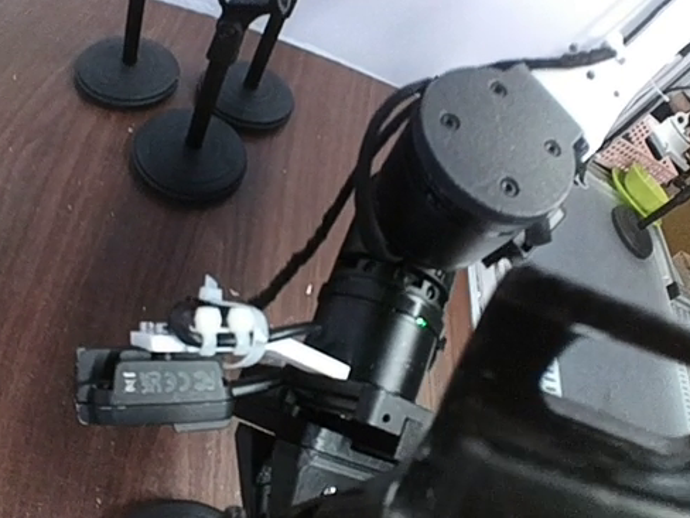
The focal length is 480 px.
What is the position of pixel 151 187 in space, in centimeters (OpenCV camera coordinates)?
(-17.0, -6.4, 39.6)

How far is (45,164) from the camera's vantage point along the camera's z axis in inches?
14.36

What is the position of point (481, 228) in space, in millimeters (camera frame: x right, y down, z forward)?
(40, -9, 137)

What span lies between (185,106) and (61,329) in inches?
10.57

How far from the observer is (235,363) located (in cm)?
14.7

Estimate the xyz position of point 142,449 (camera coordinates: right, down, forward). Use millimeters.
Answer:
(-142, 131, 293)

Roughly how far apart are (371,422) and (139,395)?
73 mm

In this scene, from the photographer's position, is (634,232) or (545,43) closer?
(545,43)

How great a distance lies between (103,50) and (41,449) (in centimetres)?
40.1

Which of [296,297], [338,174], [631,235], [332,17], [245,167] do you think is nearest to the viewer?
[296,297]

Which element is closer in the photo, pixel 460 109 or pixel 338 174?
pixel 460 109

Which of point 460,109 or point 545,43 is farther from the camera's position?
point 545,43

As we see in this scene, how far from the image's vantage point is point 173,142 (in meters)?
0.41

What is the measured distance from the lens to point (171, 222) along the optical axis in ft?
1.29

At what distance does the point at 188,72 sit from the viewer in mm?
496

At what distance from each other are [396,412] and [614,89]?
195 mm

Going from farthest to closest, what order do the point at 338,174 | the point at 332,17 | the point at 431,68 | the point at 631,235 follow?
the point at 631,235 → the point at 431,68 → the point at 332,17 → the point at 338,174

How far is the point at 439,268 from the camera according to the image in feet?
0.59

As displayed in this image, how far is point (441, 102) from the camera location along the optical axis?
5.36 inches

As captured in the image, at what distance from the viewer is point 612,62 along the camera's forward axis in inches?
8.24

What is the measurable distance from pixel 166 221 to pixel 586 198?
68.2 cm

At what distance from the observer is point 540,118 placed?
144 millimetres

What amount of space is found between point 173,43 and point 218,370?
498 mm
